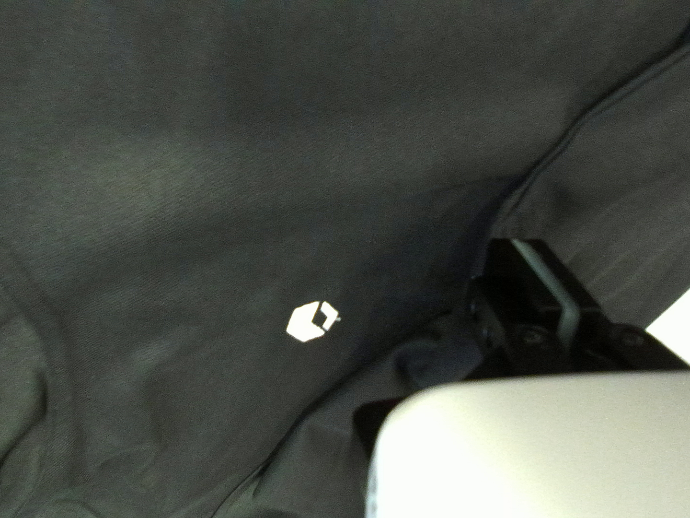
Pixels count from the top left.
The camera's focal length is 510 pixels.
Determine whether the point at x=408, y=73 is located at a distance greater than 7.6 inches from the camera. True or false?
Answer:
False.
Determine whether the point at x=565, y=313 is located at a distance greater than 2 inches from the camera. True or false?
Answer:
True.
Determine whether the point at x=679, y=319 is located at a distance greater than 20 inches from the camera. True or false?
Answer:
False.
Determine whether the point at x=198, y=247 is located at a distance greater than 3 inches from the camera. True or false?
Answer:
True.
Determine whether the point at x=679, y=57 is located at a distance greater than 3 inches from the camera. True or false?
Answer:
True.
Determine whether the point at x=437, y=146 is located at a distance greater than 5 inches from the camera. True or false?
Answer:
True.
